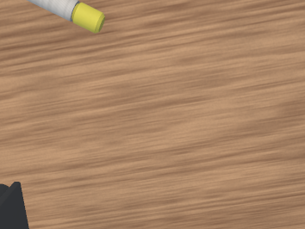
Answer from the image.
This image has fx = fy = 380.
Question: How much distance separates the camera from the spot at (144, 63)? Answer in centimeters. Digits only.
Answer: 14.0

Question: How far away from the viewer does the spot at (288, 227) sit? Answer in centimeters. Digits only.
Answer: 15.5

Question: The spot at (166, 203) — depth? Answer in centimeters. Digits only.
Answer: 15.8

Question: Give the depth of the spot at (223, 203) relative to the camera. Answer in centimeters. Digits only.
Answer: 15.5

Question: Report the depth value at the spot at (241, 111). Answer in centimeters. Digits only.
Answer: 14.1

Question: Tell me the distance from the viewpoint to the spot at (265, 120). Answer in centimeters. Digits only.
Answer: 14.1

